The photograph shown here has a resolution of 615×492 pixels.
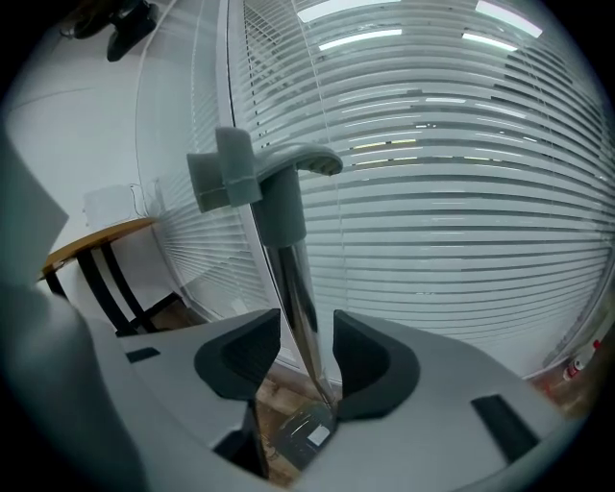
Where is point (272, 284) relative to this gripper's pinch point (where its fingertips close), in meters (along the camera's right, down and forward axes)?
(-0.079, 0.045, 0.226)

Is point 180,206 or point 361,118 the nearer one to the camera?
point 361,118

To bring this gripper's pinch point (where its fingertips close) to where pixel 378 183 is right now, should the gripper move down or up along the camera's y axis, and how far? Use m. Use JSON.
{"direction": "up", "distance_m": 0.136}

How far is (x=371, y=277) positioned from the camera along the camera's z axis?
0.234 m

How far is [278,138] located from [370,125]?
14.5 centimetres

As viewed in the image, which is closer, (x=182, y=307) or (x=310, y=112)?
(x=310, y=112)

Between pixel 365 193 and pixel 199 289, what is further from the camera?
pixel 199 289

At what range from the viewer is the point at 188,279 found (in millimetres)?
680

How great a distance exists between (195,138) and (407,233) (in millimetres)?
540

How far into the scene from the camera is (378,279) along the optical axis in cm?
23.0

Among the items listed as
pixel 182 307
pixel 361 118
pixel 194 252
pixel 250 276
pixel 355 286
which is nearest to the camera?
pixel 361 118

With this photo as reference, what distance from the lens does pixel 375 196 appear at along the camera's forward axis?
0.186 m

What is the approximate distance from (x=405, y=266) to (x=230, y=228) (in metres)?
0.390

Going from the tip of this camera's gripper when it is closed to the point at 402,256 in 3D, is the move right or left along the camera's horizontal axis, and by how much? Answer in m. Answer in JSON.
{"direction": "right", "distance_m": 0.150}

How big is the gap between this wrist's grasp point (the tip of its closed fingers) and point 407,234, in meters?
0.182

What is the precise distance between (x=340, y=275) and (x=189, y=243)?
0.601 meters

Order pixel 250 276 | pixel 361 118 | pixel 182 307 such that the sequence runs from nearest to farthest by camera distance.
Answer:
pixel 361 118, pixel 250 276, pixel 182 307

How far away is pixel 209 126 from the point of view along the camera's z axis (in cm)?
25.3

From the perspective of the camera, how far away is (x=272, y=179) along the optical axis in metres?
0.062

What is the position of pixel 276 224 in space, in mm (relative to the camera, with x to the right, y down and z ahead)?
(-16, -10, 69)

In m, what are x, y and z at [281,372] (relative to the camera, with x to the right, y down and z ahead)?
(-0.111, 0.514, 0.464)

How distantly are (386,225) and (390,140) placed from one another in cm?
11.6

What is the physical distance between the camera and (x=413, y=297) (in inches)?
8.38

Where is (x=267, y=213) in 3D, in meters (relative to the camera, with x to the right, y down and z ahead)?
(-0.020, -0.015, 0.068)

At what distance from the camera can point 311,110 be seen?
0.561 ft

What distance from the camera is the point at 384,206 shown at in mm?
186

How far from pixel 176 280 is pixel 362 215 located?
126.8 centimetres
